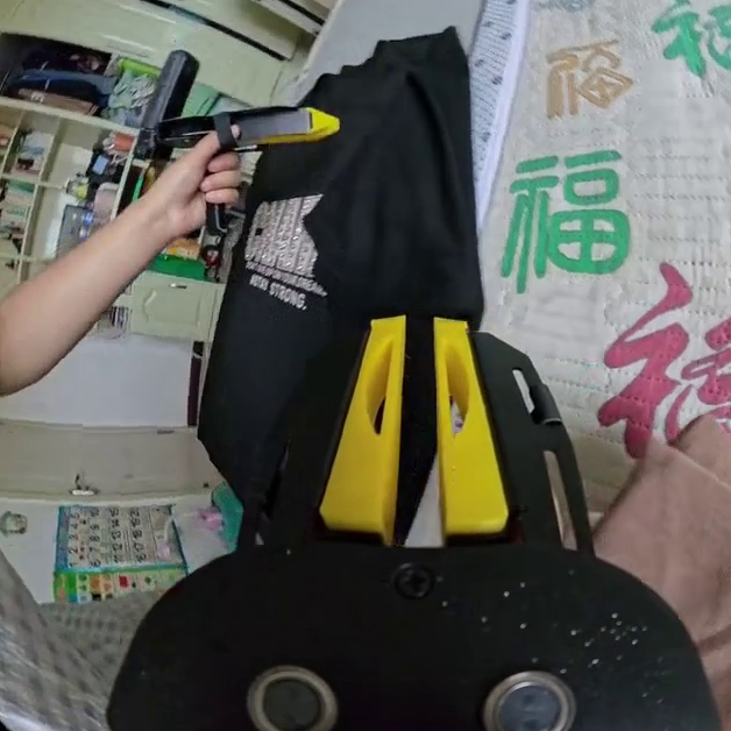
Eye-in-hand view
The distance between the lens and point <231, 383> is 64.1cm.
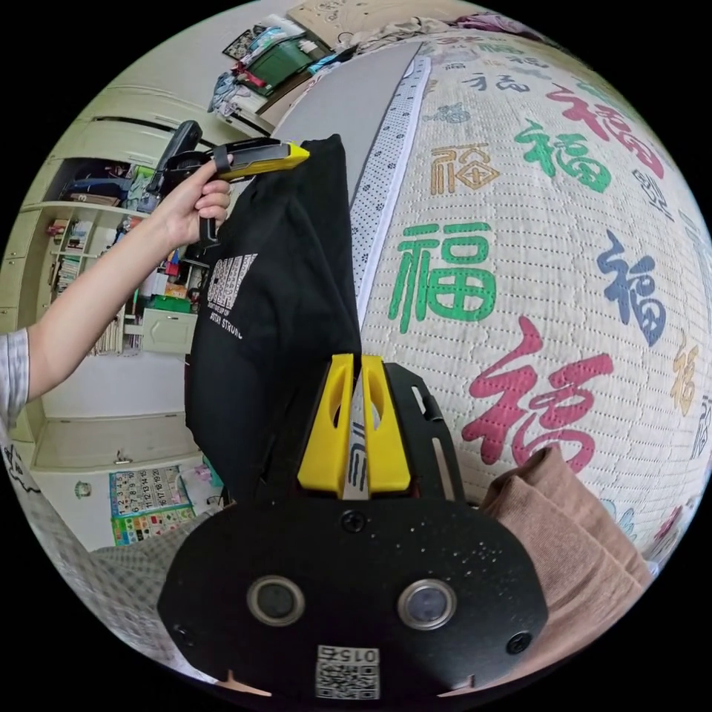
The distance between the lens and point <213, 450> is 45.4cm.
